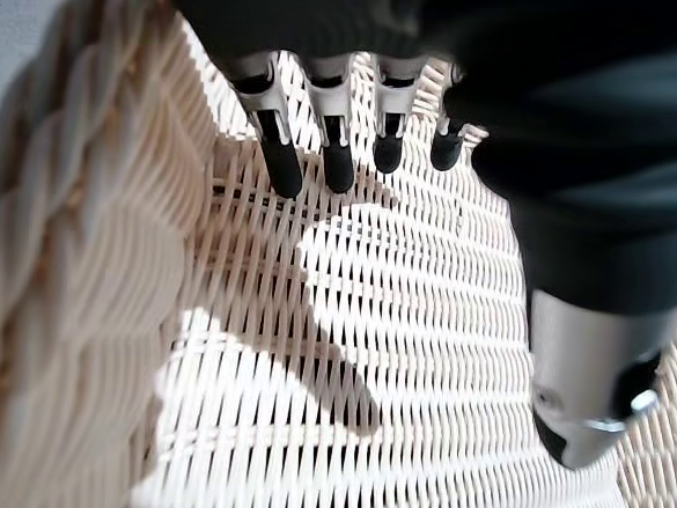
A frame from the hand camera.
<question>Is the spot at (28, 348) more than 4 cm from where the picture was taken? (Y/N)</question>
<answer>Y</answer>
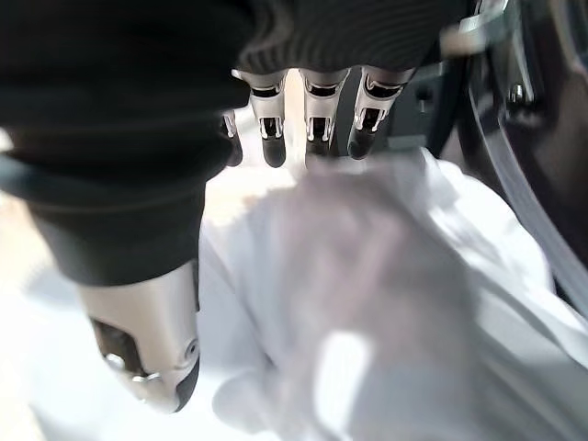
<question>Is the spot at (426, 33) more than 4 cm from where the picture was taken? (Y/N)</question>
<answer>Y</answer>
